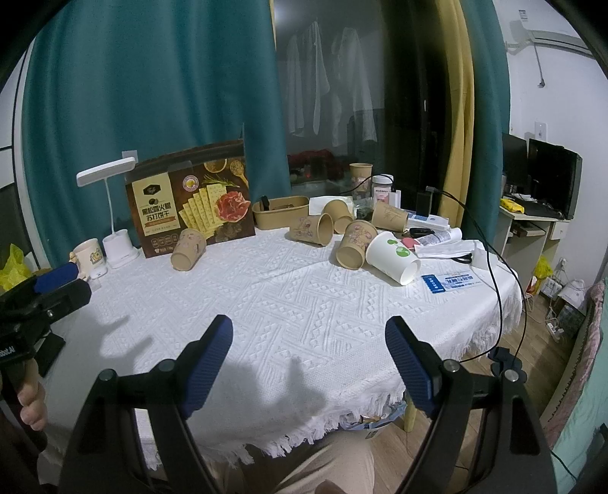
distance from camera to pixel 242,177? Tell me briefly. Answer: The camera depth at pixel 242,177 is 53.8 centimeters.
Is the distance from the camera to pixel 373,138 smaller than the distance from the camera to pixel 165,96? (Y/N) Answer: N
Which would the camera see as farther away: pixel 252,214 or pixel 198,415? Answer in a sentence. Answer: Comparing how far pixel 252,214 and pixel 198,415 are from the camera, the farther is pixel 252,214.
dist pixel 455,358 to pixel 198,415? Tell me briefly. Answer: The distance separating pixel 455,358 and pixel 198,415 is roughly 39.0 centimeters.
